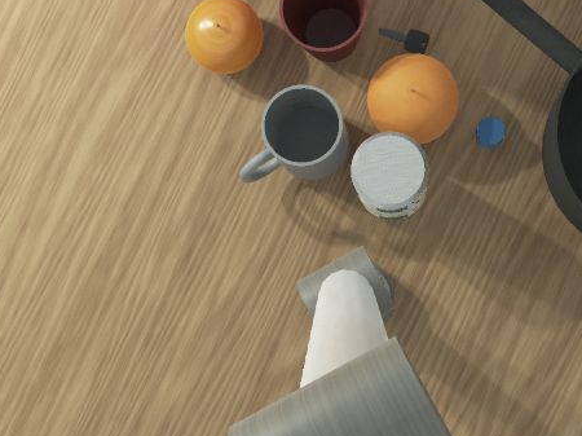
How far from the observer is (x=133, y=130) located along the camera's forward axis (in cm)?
111.4

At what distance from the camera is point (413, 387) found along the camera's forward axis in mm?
333

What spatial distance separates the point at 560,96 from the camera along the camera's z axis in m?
0.960

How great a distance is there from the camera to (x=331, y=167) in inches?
41.58

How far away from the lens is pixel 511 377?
3.469 feet

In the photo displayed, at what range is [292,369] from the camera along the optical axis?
107.9 centimetres

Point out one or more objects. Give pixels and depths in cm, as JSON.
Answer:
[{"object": "can", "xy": [391, 175], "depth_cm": 96.2}, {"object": "mug", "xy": [300, 136], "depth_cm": 109.3}]

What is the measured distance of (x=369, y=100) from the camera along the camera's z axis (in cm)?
104.1

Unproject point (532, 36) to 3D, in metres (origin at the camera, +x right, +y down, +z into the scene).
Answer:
(0.204, -0.153, 0.963)

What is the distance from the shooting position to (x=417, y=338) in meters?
1.069

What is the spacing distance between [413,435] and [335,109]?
68.6cm

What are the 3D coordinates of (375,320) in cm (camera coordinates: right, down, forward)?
(4.3, 5.2, 59.0)
